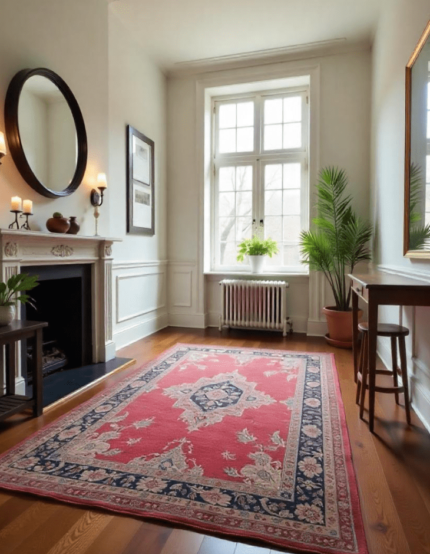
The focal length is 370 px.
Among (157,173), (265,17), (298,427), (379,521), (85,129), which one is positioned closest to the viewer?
(379,521)

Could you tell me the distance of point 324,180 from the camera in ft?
13.2

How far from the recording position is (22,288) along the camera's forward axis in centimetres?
210

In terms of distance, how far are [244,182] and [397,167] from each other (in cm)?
226

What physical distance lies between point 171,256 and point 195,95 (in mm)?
2085

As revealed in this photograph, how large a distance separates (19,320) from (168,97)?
3.68m

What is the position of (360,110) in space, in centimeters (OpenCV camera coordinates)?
(164, -188, 420)

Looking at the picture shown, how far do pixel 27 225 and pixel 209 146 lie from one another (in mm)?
2996

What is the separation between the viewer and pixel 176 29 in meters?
3.88

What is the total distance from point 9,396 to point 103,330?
107cm

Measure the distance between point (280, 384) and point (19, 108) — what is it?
2.59 metres

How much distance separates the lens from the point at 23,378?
2.40m

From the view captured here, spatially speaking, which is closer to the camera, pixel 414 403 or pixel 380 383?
pixel 414 403

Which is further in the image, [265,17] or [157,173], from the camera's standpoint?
[157,173]

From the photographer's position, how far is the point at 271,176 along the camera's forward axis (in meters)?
4.74

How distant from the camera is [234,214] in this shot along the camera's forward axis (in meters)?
4.89

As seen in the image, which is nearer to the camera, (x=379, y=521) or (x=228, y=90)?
(x=379, y=521)

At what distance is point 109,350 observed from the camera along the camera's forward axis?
10.7 ft

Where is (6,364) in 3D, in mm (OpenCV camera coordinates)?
(-1281, 539, 2289)

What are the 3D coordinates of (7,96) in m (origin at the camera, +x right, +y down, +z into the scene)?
(-1.32, -1.15, 2.36)

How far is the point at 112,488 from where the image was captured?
1522 mm

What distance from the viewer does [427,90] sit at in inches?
81.1

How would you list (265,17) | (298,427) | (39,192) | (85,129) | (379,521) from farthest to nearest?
1. (265,17)
2. (85,129)
3. (39,192)
4. (298,427)
5. (379,521)
